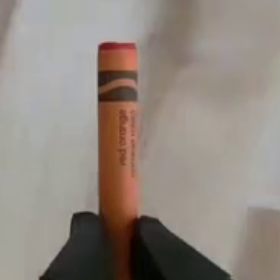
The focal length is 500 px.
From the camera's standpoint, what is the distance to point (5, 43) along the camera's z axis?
6.14 inches

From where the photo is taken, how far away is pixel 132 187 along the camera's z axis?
10.1cm

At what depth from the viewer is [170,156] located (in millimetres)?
161

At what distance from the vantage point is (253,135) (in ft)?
0.54

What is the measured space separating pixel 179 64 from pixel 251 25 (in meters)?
0.03

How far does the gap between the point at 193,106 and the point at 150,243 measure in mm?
81

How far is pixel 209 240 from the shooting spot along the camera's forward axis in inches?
6.32

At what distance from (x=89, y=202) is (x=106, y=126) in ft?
0.20

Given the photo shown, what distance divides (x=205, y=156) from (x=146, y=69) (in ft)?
0.11

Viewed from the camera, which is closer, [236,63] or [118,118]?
[118,118]

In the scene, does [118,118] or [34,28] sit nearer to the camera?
[118,118]

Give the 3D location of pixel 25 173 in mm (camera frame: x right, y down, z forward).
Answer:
(-37, 11, 154)

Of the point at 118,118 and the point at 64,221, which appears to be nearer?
the point at 118,118

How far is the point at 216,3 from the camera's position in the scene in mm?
166

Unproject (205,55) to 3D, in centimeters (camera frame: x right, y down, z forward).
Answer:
(2.1, -2.7, 16.4)

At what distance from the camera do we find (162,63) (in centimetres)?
16.2

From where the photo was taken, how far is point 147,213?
15.8 centimetres

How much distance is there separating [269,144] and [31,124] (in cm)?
7.7

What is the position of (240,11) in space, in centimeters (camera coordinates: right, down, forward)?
(3.2, -4.2, 16.7)

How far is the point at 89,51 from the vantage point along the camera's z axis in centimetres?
16.0
